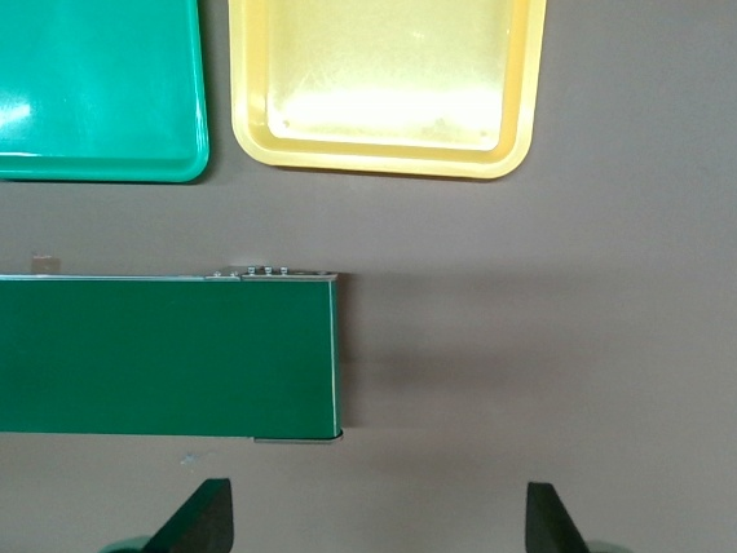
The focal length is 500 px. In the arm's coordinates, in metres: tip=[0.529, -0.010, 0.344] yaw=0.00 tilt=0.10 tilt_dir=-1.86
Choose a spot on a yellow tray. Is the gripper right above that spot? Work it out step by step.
Yellow tray: at (409, 87)
Going straight down, the gripper lands at: (413, 297)
Error right in the image ≈ -0.001 m
Error up in the image ≈ 0.197 m
Image right, in the arm's axes = (cos(yaw), sin(yaw)) = (cos(0.00), sin(0.00)) = (1.000, 0.000)
Image up, in the arm's axes = (-sin(yaw), cos(yaw)) = (0.000, 1.000)
Move = error right × image right + error up × image up = -0.001 × (1.000, 0.000) + 0.197 × (0.000, 1.000) = (-0.001, 0.197) m
Target = tip + move = (0.529, -0.010) + (-0.001, 0.197) = (0.528, 0.187) m
Length of the move = √((-0.001)² + 0.197²) = 0.197 m
Lined up (within 0.02 m)? 0.197 ≥ 0.02, so no
